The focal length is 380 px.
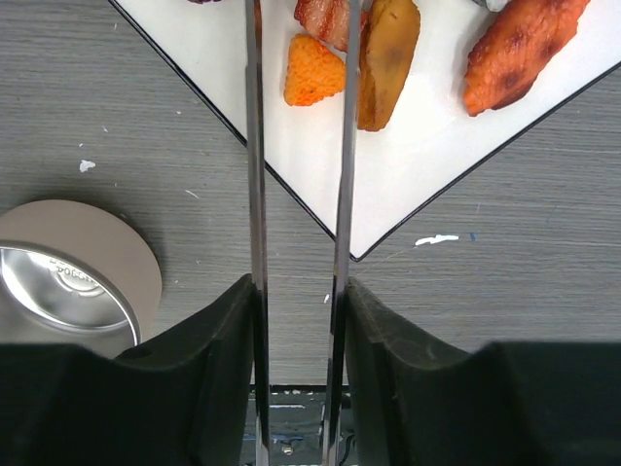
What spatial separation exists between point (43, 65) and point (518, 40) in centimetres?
24.6

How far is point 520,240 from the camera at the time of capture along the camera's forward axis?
27.9cm

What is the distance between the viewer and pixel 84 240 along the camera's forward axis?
20.4 centimetres

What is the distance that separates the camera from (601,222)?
277 millimetres

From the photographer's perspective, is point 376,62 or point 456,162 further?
point 456,162

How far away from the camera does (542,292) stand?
30.4cm

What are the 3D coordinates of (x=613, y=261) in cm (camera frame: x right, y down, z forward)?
(23.3, 2.2, 29.4)

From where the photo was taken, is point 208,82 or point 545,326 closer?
point 208,82

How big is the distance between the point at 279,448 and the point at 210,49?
0.349 meters

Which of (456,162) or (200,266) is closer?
(456,162)

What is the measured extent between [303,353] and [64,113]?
23.8 centimetres

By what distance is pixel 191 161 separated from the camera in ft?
0.768

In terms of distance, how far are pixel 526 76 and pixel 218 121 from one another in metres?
0.168

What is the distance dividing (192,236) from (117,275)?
0.061 meters

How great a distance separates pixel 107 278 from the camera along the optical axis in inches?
7.86

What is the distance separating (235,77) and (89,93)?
3.36 inches

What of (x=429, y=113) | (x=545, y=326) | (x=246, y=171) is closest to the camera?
(x=429, y=113)

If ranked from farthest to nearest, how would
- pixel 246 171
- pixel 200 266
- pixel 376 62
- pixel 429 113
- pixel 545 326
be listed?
1. pixel 545 326
2. pixel 200 266
3. pixel 246 171
4. pixel 429 113
5. pixel 376 62

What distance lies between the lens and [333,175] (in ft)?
0.747

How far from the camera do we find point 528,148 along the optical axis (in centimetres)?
24.6

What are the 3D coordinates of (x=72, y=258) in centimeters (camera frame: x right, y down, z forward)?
(-12.1, 1.3, 19.0)

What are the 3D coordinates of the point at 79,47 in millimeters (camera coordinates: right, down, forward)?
(-123, -99, 201)

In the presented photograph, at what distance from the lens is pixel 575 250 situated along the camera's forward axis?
0.942 ft
